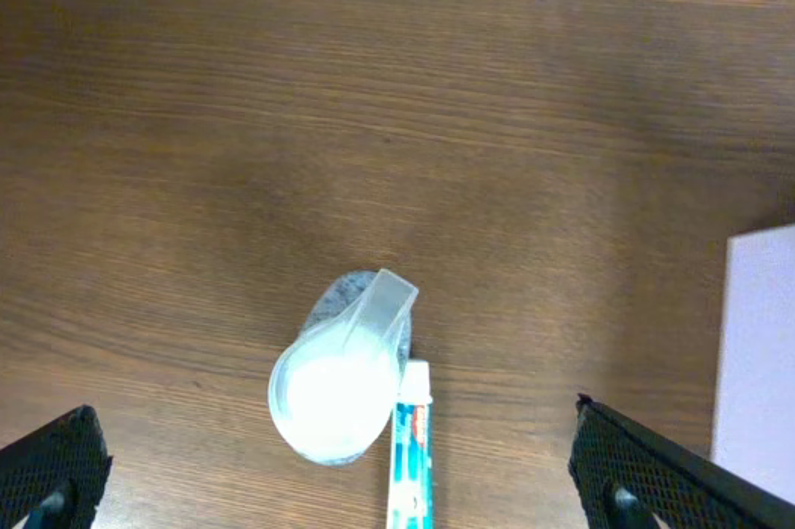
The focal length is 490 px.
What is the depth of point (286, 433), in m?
0.137
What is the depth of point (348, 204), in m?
0.313
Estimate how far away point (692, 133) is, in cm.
29.6
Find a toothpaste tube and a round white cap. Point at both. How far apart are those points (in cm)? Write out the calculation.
Toothpaste tube: at (410, 466), depth ~ 27.3 cm
Round white cap: at (413, 393), depth ~ 27.5 cm
Gap across the image ~ 4.0 cm
Depth gap = 27.5 - 27.3 = 0.2 cm
Straight-line distance = sqrt(gap across the image**2 + depth gap**2) = sqrt(4.0**2 + 0.2**2) = 4.0 cm
